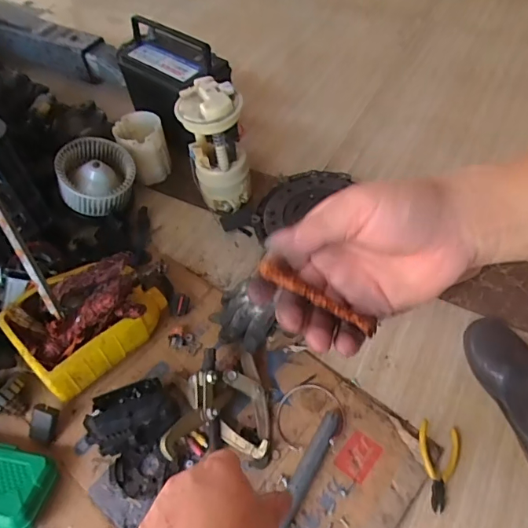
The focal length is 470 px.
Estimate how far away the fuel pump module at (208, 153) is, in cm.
92.0
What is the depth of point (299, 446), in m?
0.700
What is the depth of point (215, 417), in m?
0.618
